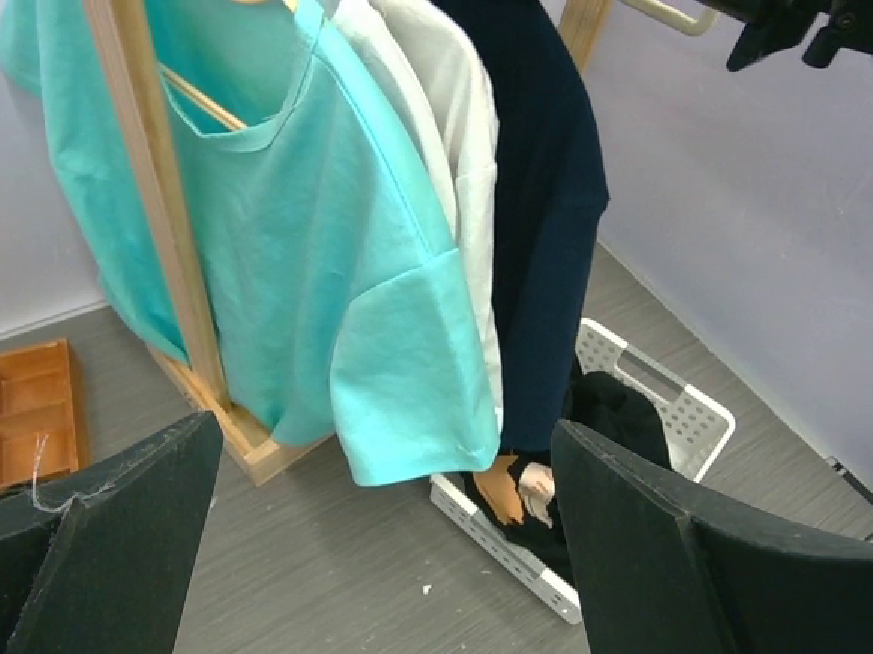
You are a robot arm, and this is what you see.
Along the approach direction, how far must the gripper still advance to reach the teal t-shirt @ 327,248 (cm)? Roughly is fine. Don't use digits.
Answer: Twenty centimetres.
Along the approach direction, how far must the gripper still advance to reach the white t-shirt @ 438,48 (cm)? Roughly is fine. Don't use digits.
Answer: Twenty-four centimetres.
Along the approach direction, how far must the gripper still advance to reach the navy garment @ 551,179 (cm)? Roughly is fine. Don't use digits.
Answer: Twenty-one centimetres.
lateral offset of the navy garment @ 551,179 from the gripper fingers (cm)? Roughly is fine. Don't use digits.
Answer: Right nine centimetres.
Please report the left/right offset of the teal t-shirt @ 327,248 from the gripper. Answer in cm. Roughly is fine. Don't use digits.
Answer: Left four centimetres.
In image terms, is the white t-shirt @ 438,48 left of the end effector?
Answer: No.
